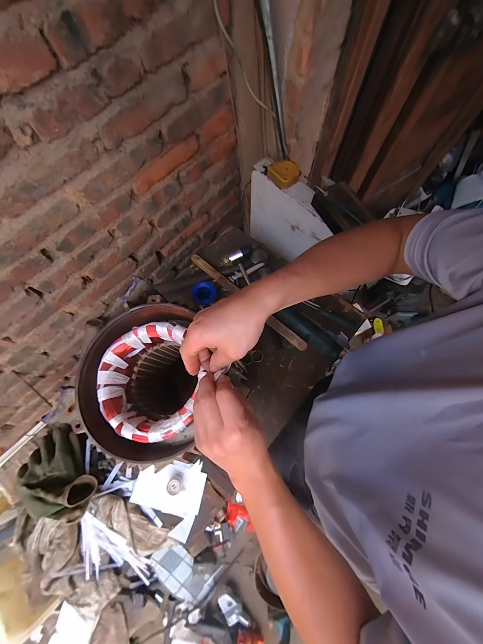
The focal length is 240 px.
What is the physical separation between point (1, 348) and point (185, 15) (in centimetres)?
88.2

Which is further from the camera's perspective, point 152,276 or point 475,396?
point 152,276

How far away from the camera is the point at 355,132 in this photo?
0.75m

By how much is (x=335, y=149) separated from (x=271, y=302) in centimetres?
83.6

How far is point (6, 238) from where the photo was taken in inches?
19.11

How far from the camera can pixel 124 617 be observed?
109.9 centimetres

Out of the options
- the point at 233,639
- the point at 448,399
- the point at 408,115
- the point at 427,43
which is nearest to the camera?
the point at 448,399

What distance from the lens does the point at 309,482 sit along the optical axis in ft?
1.37

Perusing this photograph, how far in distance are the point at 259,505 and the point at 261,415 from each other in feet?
0.96

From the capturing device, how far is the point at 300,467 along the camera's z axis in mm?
494

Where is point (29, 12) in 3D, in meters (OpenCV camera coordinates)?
(-0.295, -0.430, 0.332)

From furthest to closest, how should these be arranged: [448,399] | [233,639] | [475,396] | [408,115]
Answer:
[233,639] > [408,115] > [448,399] > [475,396]

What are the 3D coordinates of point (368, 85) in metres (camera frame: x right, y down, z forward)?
(0.325, -0.603, 0.610)

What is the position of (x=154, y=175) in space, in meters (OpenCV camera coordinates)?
(-0.232, -0.393, 0.639)

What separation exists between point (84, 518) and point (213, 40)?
42.55 inches

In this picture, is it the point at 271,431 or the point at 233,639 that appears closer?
the point at 271,431

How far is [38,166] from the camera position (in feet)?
1.49

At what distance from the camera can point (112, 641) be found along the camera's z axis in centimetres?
108.9

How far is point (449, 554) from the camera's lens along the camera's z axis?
0.584ft

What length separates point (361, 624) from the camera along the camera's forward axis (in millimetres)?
244

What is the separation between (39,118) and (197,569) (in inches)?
67.01

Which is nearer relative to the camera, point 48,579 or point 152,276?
point 48,579

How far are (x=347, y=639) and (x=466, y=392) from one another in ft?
0.87
